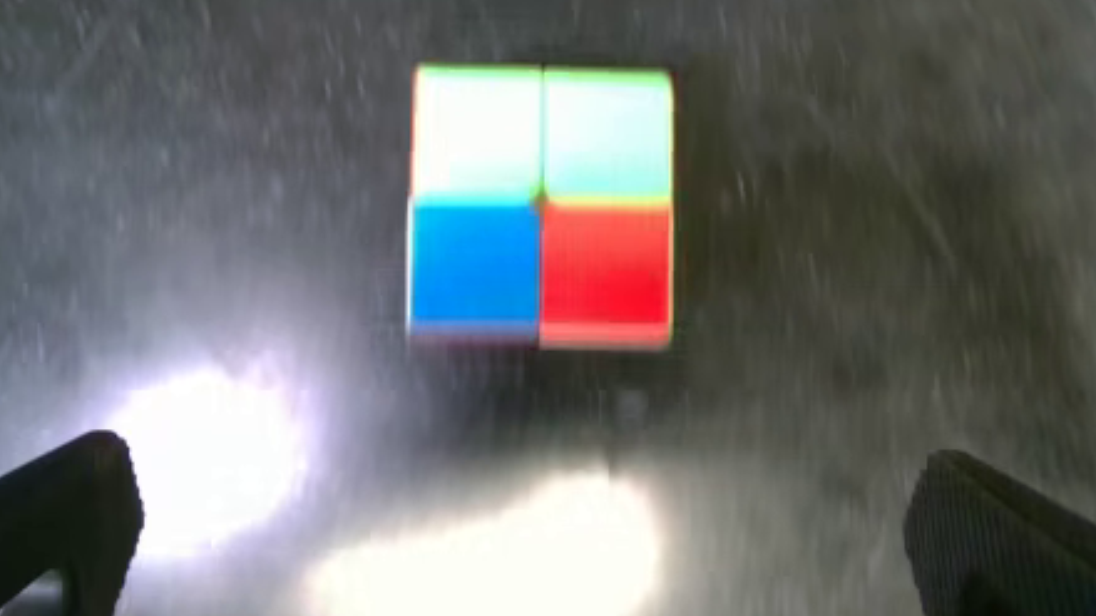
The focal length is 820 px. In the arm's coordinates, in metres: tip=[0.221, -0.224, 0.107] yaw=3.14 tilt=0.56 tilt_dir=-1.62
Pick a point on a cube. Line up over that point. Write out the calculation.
Cube: pixel (543, 202)
Where the gripper would land: (516, 358)
Offset right in the image ≈ 0.004 m
Offset up in the image ≈ 0.035 m
Image right, in the arm's axes = (cos(yaw), sin(yaw)) = (cos(3.14), sin(3.14)) = (-1.000, 0.002)
Image up, in the arm's axes = (-sin(yaw), cos(yaw)) = (-0.002, -1.000)
Move = offset right × image right + offset up × image up = 0.004 × (-1.000, 0.002) + 0.035 × (-0.002, -1.000) = (-0.004, -0.035) m
New position = tip + move = (0.221, -0.224) + (-0.004, -0.035) = (0.217, -0.259) m
Distance to move = √((-0.004)² + (-0.035)²) = 0.035 m
Lined up to begin with (within 0.02 m)? 0.035 ≥ 0.02, so no
